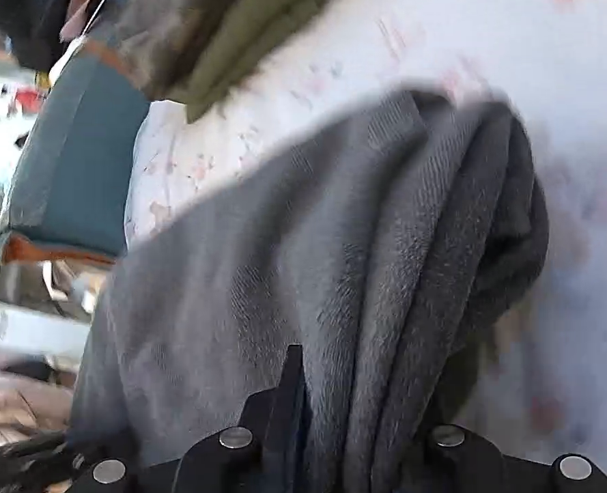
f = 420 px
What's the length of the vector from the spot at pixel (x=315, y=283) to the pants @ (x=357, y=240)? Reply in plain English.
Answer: Around 1.4 cm.
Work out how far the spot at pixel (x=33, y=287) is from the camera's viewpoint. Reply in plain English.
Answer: Close to 248.2 cm.
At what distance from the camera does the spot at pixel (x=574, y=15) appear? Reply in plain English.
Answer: Roughly 15.6 cm from the viewpoint.
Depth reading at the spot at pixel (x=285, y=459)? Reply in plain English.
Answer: About 7.7 cm from the camera.
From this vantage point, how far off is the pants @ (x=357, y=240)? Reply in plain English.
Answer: Estimated at 10.1 cm.
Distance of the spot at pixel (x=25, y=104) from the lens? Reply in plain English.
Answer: I'd say 104.7 cm.
